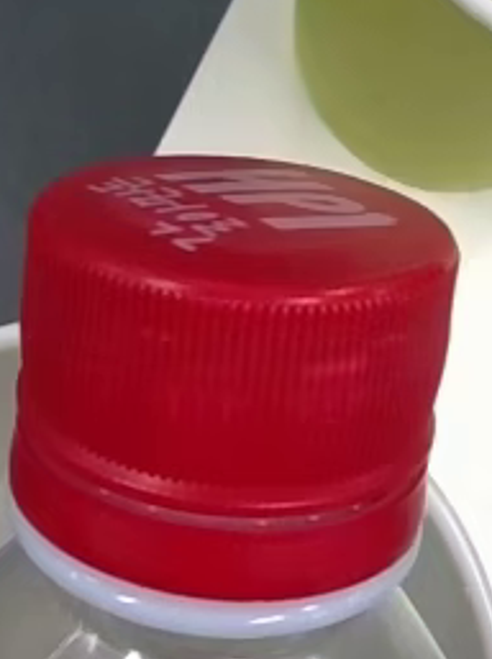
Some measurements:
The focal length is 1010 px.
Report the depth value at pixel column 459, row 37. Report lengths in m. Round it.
0.29 m
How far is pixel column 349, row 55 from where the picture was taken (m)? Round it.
0.39 m
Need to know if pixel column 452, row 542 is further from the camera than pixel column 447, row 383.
Nope
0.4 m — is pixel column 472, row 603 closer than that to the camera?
Yep
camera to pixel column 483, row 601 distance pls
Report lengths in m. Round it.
0.26 m
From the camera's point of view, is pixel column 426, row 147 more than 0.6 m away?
Nope
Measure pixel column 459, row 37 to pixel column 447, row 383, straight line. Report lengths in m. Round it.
0.23 m
